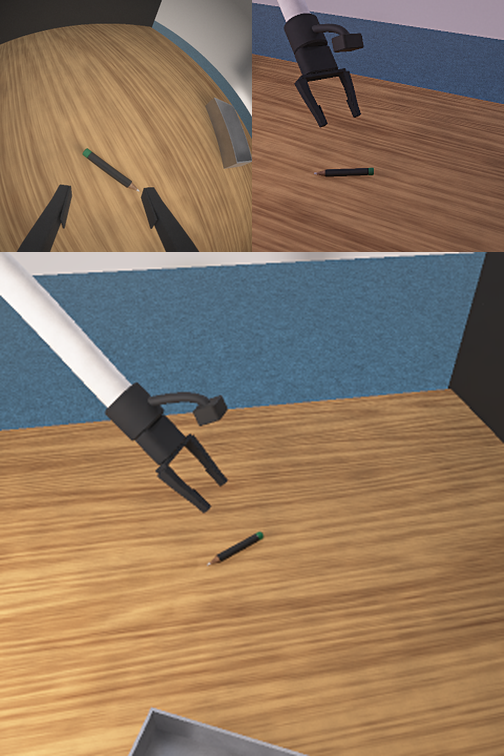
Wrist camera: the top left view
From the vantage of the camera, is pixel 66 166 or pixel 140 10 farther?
pixel 140 10

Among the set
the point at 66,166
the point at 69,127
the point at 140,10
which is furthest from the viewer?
the point at 140,10

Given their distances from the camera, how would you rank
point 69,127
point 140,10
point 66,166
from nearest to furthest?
point 66,166
point 69,127
point 140,10

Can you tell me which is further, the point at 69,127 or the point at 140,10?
the point at 140,10

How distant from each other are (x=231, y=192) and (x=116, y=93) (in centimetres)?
38.7

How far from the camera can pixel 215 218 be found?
0.696ft

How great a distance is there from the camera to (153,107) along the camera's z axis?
0.991 ft

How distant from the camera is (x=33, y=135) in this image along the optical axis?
0.19m

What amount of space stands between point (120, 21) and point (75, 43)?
1.139ft

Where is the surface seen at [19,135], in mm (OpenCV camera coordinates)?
(-183, 13, 186)

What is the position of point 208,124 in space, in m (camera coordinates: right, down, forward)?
(0.236, -0.009, 0.342)

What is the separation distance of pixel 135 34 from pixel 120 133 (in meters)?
0.50

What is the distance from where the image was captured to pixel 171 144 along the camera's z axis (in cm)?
26.6

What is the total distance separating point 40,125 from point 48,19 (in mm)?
473

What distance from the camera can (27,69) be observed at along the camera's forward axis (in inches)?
10.39

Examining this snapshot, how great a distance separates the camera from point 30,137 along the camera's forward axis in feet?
0.63

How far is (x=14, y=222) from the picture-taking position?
115mm

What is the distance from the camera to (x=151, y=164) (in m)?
0.23

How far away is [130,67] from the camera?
35.7 cm

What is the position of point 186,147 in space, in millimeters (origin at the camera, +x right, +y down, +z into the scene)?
(133, 44, 275)

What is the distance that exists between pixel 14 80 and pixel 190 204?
1.540ft

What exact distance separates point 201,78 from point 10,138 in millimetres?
627
